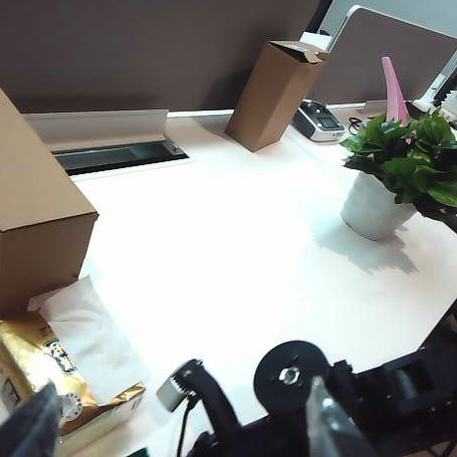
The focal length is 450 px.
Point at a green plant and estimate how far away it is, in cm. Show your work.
Location: (434, 172)
Edge pixels: (397, 203), (450, 129)
Apparent span = sqrt((450 - 397)^2 + (203 - 129)^2) = 91 px
Physical span: about 17.7 cm
Depth = focal length * physical span / apparent span = 450 * 17.7 / 91 = 87.5 cm
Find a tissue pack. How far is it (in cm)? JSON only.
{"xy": [23, 354], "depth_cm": 41.9}
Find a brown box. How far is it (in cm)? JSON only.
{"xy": [289, 66], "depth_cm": 99.0}
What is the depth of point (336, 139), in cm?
141.6
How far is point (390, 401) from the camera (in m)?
0.36
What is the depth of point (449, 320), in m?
2.23
